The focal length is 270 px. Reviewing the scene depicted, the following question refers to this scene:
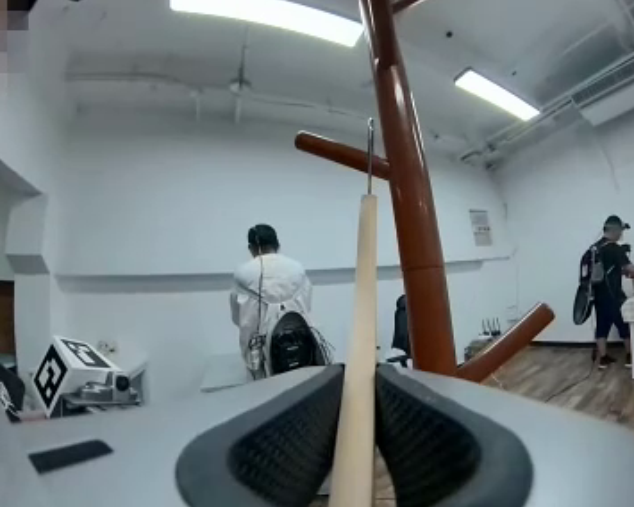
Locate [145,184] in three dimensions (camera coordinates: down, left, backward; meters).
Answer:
(-0.580, 1.556, -2.242)

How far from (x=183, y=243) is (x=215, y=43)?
1719 millimetres

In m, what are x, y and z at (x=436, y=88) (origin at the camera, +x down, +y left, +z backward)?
(-1.757, -1.224, -2.355)

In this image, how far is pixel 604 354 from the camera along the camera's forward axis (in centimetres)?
177.2

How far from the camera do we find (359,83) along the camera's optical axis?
2350mm

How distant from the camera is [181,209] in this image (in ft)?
7.61

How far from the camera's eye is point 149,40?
5.688 ft

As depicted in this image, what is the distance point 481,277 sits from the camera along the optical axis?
3.27 m

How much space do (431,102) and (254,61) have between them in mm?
1926

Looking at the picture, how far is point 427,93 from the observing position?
8.003 feet

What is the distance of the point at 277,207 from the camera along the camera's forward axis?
8.435 ft

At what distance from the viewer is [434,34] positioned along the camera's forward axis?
179.6cm

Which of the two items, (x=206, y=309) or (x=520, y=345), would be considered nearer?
(x=520, y=345)

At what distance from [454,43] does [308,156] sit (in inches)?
72.46

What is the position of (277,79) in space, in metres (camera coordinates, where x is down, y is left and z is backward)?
(-1.649, 0.427, -2.303)

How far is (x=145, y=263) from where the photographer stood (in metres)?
2.18

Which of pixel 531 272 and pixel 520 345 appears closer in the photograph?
pixel 520 345

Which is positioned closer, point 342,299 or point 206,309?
point 206,309

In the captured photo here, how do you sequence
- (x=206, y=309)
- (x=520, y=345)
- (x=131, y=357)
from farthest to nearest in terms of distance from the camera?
(x=206, y=309)
(x=131, y=357)
(x=520, y=345)

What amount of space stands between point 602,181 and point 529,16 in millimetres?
2235

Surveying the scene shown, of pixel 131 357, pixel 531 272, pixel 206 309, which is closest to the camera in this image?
pixel 131 357

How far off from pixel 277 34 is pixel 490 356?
253.5 cm

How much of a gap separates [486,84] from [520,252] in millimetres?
2730
